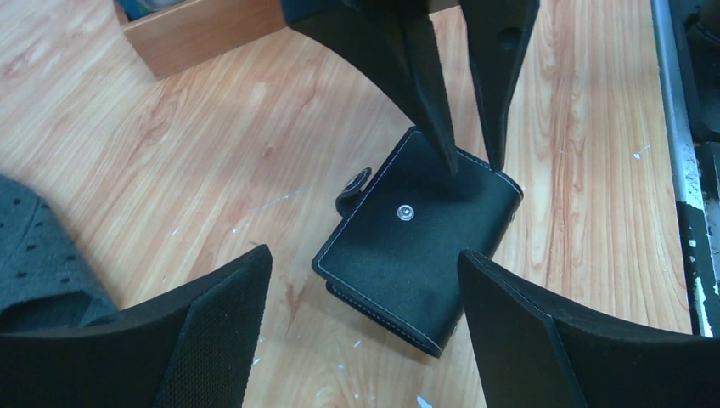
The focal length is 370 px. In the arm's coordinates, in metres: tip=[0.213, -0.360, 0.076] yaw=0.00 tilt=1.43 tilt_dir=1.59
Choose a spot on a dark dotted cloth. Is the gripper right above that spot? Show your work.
Dark dotted cloth: at (35, 246)
Where the gripper would land: (374, 283)
Gap right in the picture ~ -0.201 m
Gap up in the picture ~ 0.026 m
Picture right, in the arm's axes = (cos(yaw), sin(yaw)) = (cos(0.00), sin(0.00)) = (1.000, 0.000)
Picture up, in the arm's axes = (-sin(yaw), cos(yaw)) = (0.000, 1.000)
Move = gap right * picture right + gap up * picture up = -0.201 * (1.000, 0.000) + 0.026 * (0.000, 1.000) = (-0.201, 0.026) m
Target = tip + move = (0.213, -0.360) + (-0.201, 0.026) = (0.012, -0.334) m
Length of the move = sqrt((-0.201)**2 + 0.026**2) = 0.203 m
Lined up (within 0.02 m)? 0.203 >= 0.02, so no
